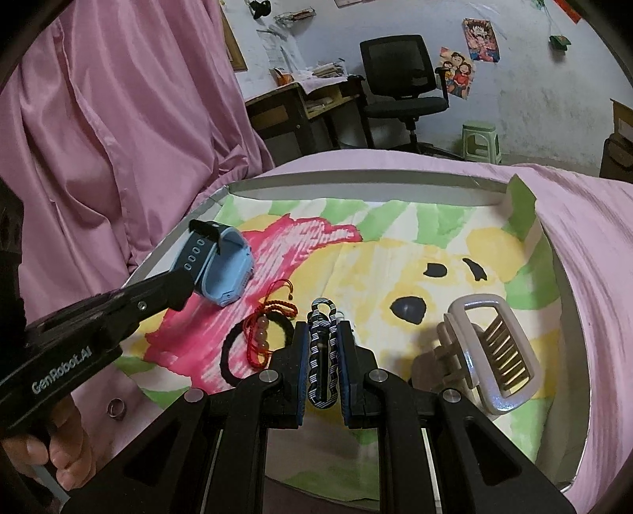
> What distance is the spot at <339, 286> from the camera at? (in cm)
Around 17.0 centimeters.
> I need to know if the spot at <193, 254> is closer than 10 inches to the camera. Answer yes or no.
yes
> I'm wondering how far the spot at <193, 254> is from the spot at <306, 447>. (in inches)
Roughly 5.3 inches.
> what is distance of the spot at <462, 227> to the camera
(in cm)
It's about 18.4 centimeters away.
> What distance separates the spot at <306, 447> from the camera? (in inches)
Depth: 3.7 inches.
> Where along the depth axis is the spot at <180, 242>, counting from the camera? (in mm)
Approximately 250 millimeters.
